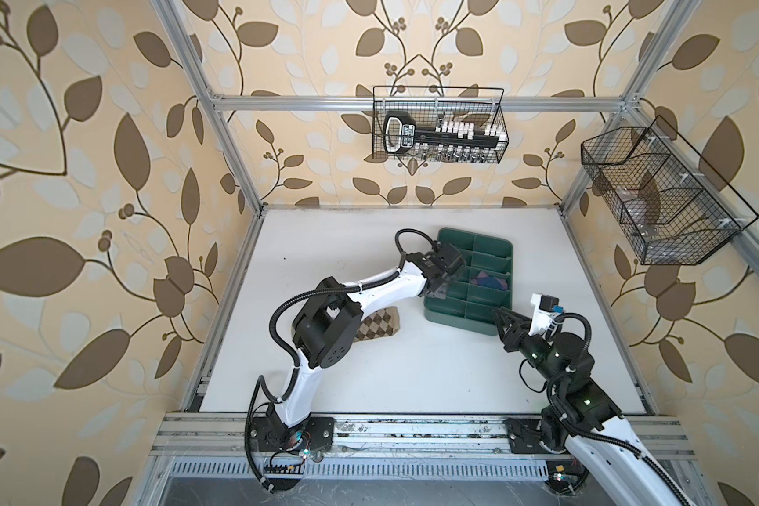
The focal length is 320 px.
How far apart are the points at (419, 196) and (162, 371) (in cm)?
93.3
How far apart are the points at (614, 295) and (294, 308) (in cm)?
98.9
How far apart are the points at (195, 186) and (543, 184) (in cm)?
113.8
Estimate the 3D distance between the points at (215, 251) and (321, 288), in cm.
63.2
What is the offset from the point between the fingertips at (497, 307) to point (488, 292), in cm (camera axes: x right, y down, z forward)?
1.9, -1.5, 13.8
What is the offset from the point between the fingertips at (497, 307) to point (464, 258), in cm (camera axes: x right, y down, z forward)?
-9.0, -12.1, -3.8
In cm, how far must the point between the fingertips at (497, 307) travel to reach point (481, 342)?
16.4
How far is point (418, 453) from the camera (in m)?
0.732
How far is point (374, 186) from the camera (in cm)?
119.2
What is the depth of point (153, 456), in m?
0.733
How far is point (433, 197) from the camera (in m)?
1.238
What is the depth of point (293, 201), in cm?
125.5
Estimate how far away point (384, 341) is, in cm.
90.2
